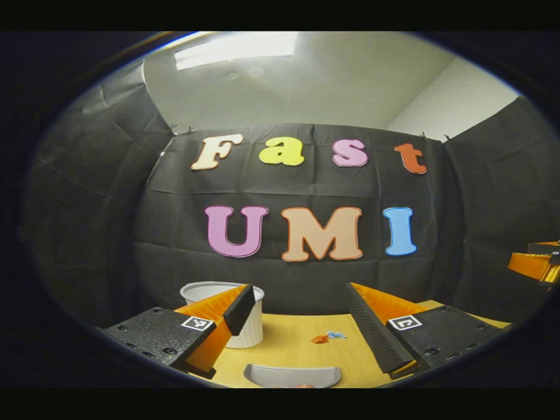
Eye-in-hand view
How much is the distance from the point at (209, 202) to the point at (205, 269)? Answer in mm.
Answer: 313 mm
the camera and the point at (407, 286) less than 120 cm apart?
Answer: yes
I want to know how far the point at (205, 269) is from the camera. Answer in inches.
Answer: 26.9 in
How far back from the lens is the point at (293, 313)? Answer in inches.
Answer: 24.6 in
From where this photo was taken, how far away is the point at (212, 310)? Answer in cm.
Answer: 8.9 cm
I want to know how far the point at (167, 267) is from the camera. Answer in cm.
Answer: 69.7 cm
